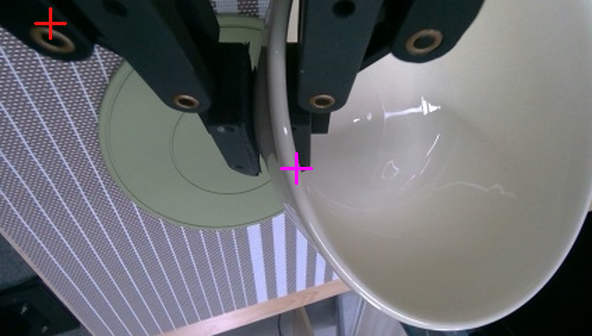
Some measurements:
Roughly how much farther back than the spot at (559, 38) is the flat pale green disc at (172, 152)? 50mm
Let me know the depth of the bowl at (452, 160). 181mm
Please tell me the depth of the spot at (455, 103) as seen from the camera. 179mm
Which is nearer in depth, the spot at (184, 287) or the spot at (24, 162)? the spot at (24, 162)
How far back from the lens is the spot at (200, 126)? 192mm
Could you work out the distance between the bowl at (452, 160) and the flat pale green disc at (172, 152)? 174mm
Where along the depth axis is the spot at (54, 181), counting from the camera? 186mm
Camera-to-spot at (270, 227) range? 274mm
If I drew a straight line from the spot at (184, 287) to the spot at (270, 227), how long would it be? 100mm
